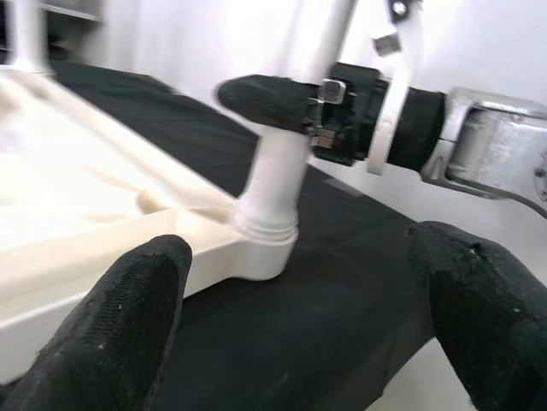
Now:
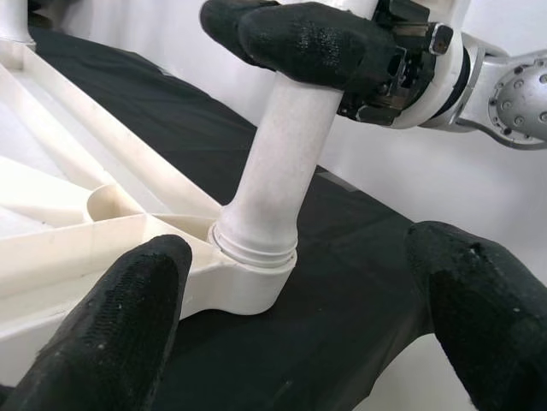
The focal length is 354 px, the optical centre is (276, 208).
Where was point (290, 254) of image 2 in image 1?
moved
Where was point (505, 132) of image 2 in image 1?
moved
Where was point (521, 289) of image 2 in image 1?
on the gripper
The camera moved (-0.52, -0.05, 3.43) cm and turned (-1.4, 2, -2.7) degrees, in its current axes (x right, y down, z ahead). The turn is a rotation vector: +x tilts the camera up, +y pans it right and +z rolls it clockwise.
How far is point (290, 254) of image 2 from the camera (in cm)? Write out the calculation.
In image 1: it moved, so can't triangulate
Estimated depth ≈ 21.3 cm
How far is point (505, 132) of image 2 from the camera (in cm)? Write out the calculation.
In image 1: it moved, so can't triangulate
Estimated depth ≈ 21.6 cm
